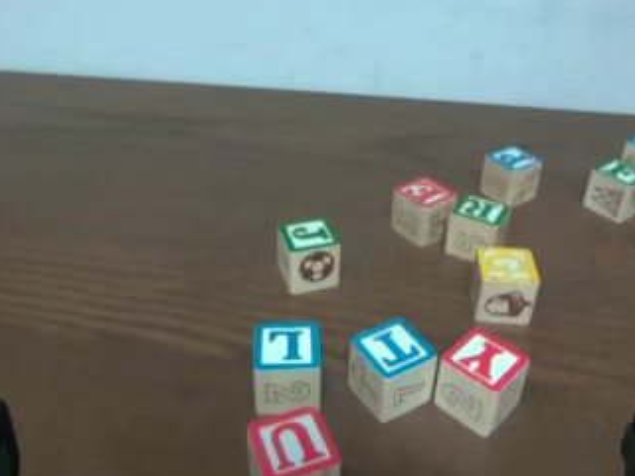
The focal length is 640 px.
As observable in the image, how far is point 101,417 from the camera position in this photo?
0.991ft

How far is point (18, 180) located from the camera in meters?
0.475

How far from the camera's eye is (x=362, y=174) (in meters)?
0.488

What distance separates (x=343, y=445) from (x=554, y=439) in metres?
0.096

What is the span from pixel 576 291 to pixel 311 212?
0.177 metres

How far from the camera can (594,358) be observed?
0.335 m

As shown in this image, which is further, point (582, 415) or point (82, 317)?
point (82, 317)

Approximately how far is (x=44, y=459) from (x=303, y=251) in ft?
0.530

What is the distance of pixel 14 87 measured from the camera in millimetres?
621

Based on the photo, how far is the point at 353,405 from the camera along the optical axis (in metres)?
0.309

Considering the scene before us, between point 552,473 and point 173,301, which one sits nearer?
point 552,473

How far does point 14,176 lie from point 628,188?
43.7 cm

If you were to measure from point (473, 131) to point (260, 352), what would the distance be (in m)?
0.335

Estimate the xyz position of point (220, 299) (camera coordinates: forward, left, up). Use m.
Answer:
(0.371, 0.055, -0.035)

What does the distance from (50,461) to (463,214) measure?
257 millimetres

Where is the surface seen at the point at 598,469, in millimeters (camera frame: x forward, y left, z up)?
(283, -122, -100)

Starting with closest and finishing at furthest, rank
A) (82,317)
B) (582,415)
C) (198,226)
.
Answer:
(582,415)
(82,317)
(198,226)

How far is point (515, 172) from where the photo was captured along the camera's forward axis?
435 mm

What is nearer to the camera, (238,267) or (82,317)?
(82,317)

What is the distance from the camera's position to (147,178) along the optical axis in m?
0.479

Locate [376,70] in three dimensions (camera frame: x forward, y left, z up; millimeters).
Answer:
(601, -56, 159)

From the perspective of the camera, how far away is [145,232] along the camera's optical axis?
0.424 meters

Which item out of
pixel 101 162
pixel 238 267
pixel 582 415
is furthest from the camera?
pixel 101 162
